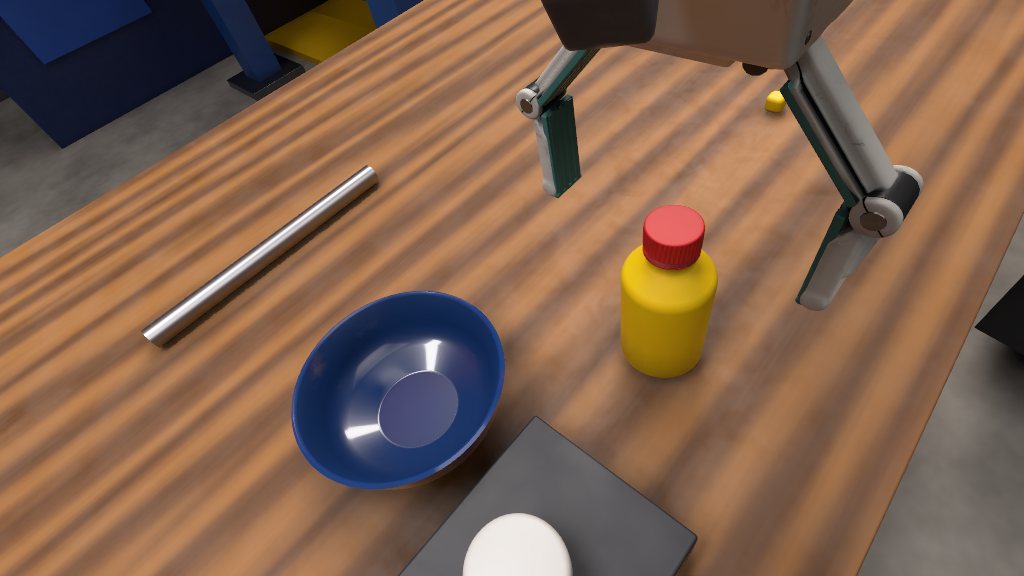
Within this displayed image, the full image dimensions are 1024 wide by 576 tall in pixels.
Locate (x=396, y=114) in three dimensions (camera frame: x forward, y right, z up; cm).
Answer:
(67.0, -15.0, 22.5)

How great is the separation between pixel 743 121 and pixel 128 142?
2980 millimetres

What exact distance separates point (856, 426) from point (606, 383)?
163mm

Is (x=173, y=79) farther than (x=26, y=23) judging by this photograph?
Yes

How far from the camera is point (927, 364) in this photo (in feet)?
1.16

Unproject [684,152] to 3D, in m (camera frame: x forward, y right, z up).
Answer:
(0.531, 0.178, 0.140)

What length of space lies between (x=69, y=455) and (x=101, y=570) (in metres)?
0.12

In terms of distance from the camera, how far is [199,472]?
395mm

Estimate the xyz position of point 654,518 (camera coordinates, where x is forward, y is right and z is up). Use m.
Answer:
(0.295, 0.082, -0.132)

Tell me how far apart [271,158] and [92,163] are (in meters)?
2.54

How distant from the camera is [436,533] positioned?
1.015 ft

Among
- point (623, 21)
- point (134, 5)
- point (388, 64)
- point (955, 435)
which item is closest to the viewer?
point (623, 21)

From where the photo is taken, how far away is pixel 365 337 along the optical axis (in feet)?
1.33

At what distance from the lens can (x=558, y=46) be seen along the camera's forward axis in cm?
71.0

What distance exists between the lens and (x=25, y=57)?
237.3 cm

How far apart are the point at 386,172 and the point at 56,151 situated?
301.3cm

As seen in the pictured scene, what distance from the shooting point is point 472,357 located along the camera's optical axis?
0.40m

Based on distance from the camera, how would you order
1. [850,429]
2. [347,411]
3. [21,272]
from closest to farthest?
[850,429], [347,411], [21,272]

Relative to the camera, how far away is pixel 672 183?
50.6 centimetres

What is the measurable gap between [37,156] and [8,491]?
309.1 centimetres

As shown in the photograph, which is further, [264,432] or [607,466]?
[264,432]

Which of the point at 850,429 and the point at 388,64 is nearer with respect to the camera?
the point at 850,429

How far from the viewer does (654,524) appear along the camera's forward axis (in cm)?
29.3
